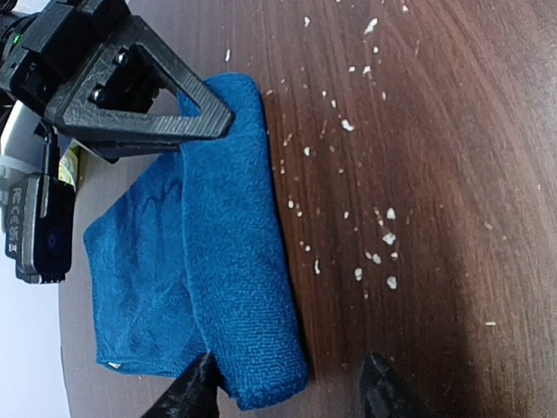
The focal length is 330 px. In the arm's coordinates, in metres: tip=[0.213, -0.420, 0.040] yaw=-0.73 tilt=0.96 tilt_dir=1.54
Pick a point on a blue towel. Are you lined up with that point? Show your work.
Blue towel: pixel (186, 258)
Where the gripper would land if it went straight down: (336, 356)
Gap right in the image ≈ -0.041 m
Gap up in the image ≈ 0.037 m
Image right, in the arm's axes = (cos(yaw), sin(yaw)) = (cos(-0.73), sin(-0.73)) = (0.745, -0.667)
Image up, in the arm's axes = (-sin(yaw), cos(yaw)) = (0.667, 0.745)
Move = gap right * image right + gap up * image up = -0.041 * (0.745, -0.667) + 0.037 * (0.667, 0.745) = (-0.006, 0.055) m
New position = tip + move = (0.213, -0.420) + (-0.006, 0.055) = (0.207, -0.365) m
Distance to move = sqrt((-0.006)^2 + 0.055^2) = 0.055 m
Lined up (within 0.02 m)? 0.055 >= 0.02, so no
